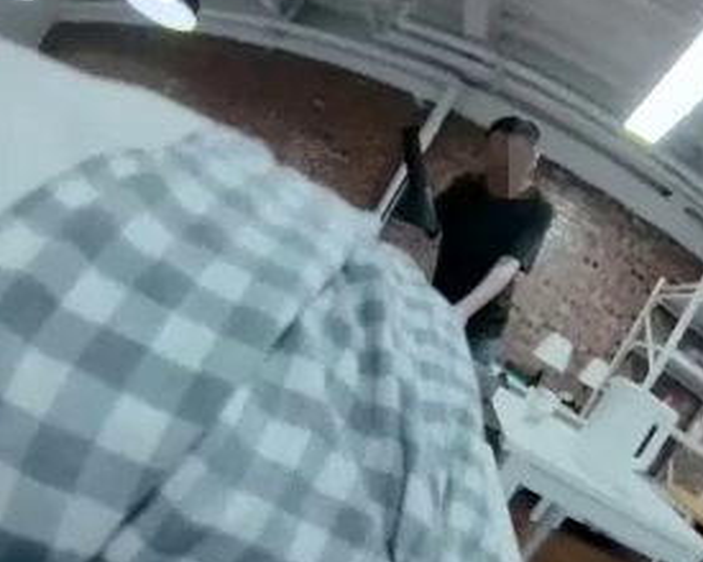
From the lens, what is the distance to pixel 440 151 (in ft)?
10.165

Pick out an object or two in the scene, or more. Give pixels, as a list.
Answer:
- checked pillowcase (123, 412)

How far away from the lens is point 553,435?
865 mm

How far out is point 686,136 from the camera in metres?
2.282

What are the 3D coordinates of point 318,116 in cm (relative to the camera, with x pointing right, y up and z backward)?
(-29.6, 141.0, -342.3)

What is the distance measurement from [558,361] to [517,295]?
0.885m

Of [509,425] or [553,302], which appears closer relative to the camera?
[509,425]

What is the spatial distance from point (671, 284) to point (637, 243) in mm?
420

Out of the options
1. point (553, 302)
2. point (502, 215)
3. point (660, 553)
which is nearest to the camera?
point (660, 553)

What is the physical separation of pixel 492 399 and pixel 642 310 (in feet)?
7.702

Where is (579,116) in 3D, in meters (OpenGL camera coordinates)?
(1.497, 1.236, -2.475)

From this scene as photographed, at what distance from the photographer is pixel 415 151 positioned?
0.902 m

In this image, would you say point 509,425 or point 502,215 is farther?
point 502,215

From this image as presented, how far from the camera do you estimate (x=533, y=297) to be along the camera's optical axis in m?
2.776

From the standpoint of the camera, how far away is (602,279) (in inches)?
104.16

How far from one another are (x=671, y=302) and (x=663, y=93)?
157.3cm

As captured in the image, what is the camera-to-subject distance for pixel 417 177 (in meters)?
0.956

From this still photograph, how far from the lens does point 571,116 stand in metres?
2.518
